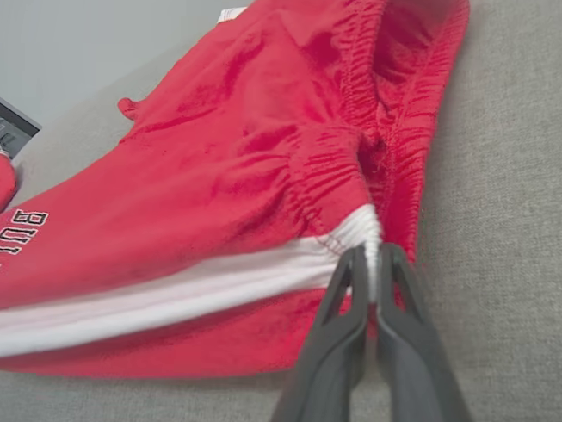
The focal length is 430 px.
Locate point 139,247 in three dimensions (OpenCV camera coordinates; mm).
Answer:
(-50, 14, 166)

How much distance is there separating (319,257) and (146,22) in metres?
0.865

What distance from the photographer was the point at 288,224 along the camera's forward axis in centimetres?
14.2

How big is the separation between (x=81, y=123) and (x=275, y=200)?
443 mm

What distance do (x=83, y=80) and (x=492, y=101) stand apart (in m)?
1.065

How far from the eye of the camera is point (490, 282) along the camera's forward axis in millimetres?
133

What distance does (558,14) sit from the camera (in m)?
0.174

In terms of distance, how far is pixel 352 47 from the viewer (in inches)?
6.85

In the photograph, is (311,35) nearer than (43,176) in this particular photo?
Yes

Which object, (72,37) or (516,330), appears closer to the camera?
(516,330)

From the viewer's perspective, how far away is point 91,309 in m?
0.183

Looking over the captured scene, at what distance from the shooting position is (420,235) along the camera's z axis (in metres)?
0.160

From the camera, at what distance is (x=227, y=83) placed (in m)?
0.225

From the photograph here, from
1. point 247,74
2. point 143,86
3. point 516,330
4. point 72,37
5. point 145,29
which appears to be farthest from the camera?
point 72,37

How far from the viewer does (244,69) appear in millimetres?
218

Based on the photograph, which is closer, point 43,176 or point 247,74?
point 247,74

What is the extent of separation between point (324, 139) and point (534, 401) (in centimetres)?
10.5

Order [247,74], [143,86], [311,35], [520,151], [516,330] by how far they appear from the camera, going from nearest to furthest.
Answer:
[516,330], [520,151], [311,35], [247,74], [143,86]

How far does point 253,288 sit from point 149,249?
0.042 metres

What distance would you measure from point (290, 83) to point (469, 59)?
3.46 inches

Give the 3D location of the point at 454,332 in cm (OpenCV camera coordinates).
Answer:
(5.7, 4.1, 13.3)

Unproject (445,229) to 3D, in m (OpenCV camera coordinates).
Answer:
(0.062, 0.007, 0.154)

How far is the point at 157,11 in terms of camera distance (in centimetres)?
84.5
